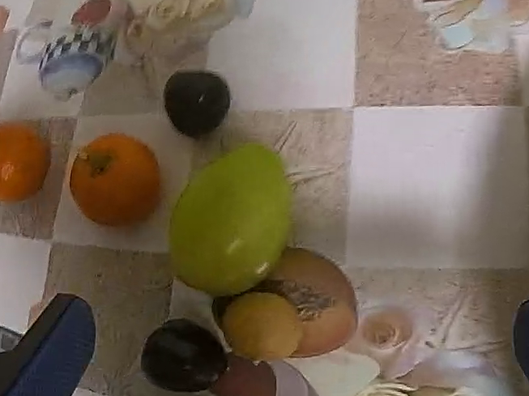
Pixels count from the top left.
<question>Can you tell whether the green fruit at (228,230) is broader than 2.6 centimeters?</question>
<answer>yes</answer>
